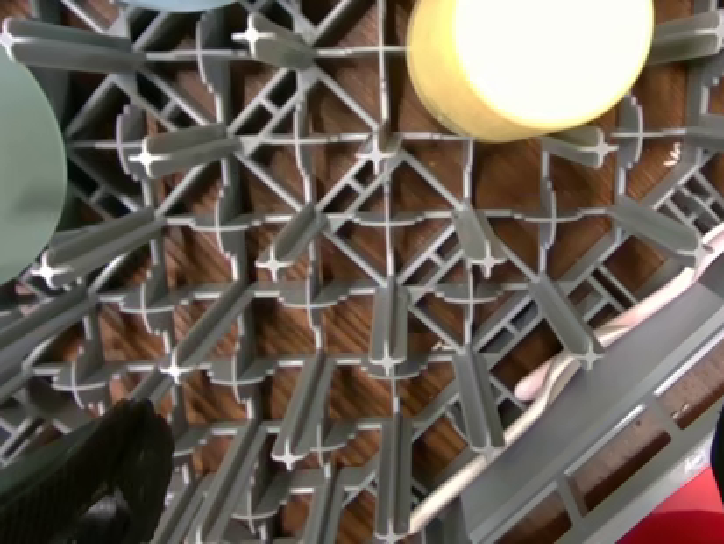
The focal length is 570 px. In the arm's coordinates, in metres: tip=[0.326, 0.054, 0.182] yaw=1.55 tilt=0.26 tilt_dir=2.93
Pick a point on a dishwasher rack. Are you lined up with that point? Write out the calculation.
Dishwasher rack: pixel (337, 265)
Spot straight below the gripper: (419, 222)
Offset right in the image ≈ -0.040 m
Offset up in the image ≈ -0.022 m
Image right, in the arm's axes = (cos(yaw), sin(yaw)) = (cos(1.55), sin(1.55)) = (0.021, 1.000)
Image up, in the arm's axes = (-sin(yaw), cos(yaw)) = (-1.000, 0.021)
Move = offset right · image right + offset up · image up = -0.040 · (0.021, 1.000) + (-0.022) · (-1.000, 0.021) = (0.021, -0.040) m
Target = tip + move = (0.326, 0.054) + (0.021, -0.040) = (0.347, 0.014) m
Length of the move = √(0.021² + (-0.040)²) = 0.045 m
Lined up (within 0.02 m)? 0.045 ≥ 0.02, so no
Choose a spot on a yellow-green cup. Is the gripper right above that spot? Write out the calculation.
Yellow-green cup: pixel (530, 25)
Spot straight below the gripper: (419, 222)
Offset right in the image ≈ 0.029 m
Offset up in the image ≈ 0.076 m
Image right, in the arm's axes = (cos(yaw), sin(yaw)) = (cos(1.55), sin(1.55)) = (0.021, 1.000)
Image up, in the arm's axes = (-sin(yaw), cos(yaw)) = (-1.000, 0.021)
Move = offset right · image right + offset up · image up = 0.029 · (0.021, 1.000) + 0.076 · (-1.000, 0.021) = (-0.075, 0.031) m
Target = tip + move = (0.326, 0.054) + (-0.075, 0.031) = (0.251, 0.085) m
Length of the move = √((-0.075)² + 0.031²) = 0.081 m
Lined up (within 0.02 m)? 0.081 ≥ 0.02, so no
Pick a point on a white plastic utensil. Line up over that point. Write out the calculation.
White plastic utensil: pixel (670, 290)
Spot straight below the gripper: (419, 222)
Offset right in the image ≈ 0.117 m
Offset up in the image ≈ -0.029 m
Image right, in the arm's axes = (cos(yaw), sin(yaw)) = (cos(1.55), sin(1.55)) = (0.021, 1.000)
Image up, in the arm's axes = (-sin(yaw), cos(yaw)) = (-1.000, 0.021)
Move = offset right · image right + offset up · image up = 0.117 · (0.021, 1.000) + (-0.029) · (-1.000, 0.021) = (0.031, 0.116) m
Target = tip + move = (0.326, 0.054) + (0.031, 0.116) = (0.357, 0.170) m
Length of the move = √(0.031² + 0.116²) = 0.120 m
Lined up before the move (within 0.02 m)? 0.120 ≥ 0.02, so no
